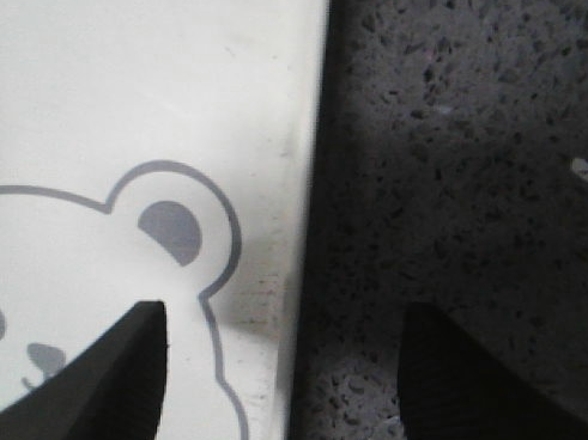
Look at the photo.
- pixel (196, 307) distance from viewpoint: 143 mm
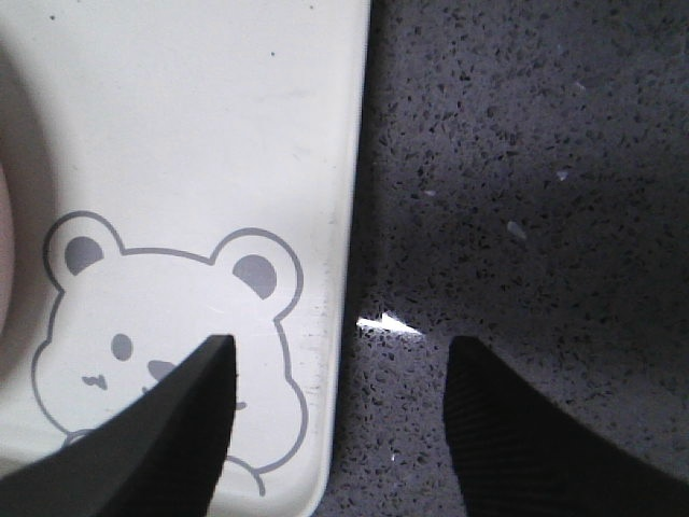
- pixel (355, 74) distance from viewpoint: 175 mm
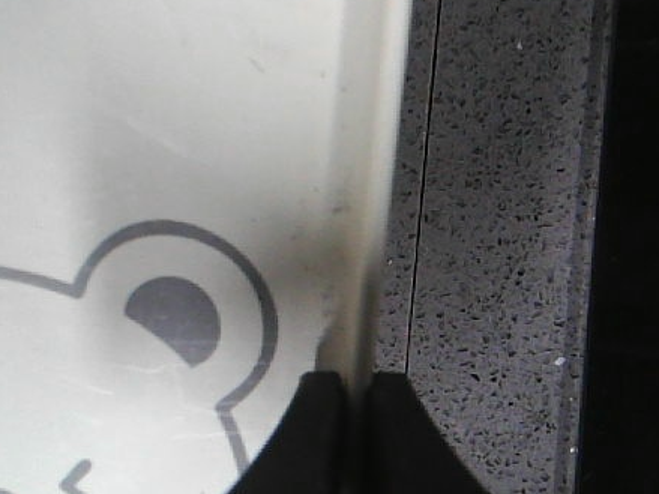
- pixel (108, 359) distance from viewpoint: 145 mm
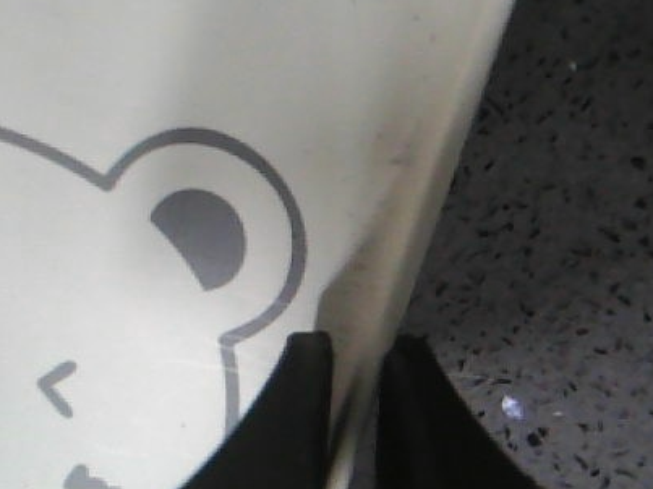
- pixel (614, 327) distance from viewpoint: 140 mm
